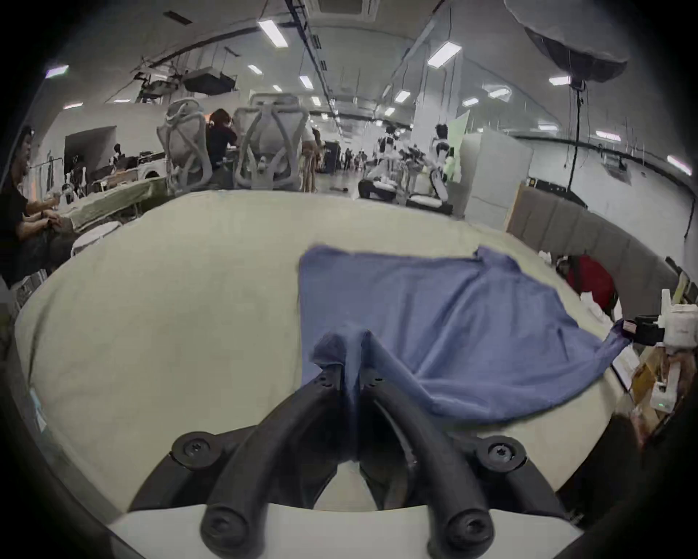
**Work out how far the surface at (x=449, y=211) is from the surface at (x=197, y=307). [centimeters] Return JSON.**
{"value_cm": 322}

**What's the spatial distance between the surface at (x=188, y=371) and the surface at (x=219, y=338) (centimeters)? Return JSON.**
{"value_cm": 5}

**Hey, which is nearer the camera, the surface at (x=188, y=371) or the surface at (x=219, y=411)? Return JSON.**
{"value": "surface at (x=219, y=411)"}

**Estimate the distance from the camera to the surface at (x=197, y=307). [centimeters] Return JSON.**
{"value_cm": 22}

